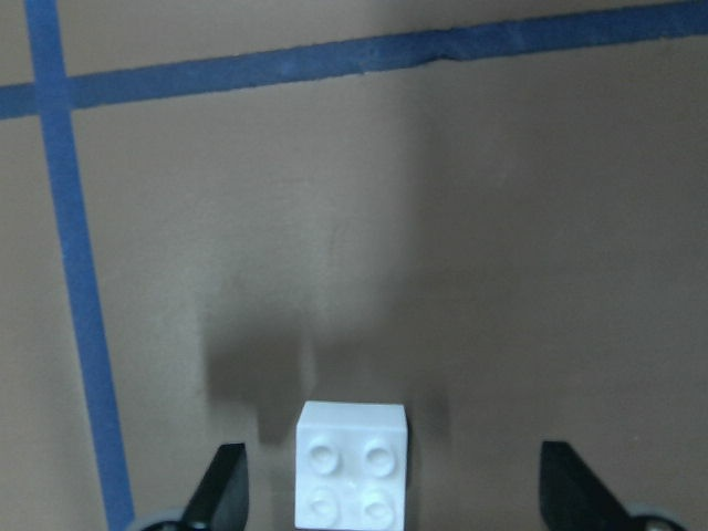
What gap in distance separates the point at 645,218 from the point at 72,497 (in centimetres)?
21.6

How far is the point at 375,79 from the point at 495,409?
0.114 meters

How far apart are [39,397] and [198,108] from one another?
0.113 meters

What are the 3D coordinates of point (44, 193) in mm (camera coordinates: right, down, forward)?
(-102, -23, 166)

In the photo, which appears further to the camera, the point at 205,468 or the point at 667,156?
the point at 205,468

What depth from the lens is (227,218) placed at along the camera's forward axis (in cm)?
16.7

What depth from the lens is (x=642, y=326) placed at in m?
0.168

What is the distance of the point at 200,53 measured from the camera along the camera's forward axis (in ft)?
0.521

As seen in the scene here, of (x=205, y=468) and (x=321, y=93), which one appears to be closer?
(x=321, y=93)

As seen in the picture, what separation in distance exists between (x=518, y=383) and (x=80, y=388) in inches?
5.85

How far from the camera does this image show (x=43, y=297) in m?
0.171

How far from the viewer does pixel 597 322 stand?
0.168 m

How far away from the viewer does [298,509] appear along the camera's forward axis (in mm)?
160

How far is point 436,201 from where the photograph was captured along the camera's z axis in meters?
0.166

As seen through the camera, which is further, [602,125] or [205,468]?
[205,468]

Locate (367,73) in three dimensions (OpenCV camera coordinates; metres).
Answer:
(0.001, -0.058, 0.157)

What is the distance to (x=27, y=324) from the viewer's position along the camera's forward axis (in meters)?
0.172

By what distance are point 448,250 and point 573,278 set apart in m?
0.041

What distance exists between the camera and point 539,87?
0.158 metres

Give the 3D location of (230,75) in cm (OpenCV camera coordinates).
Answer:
(-4.1, -5.8, 15.9)
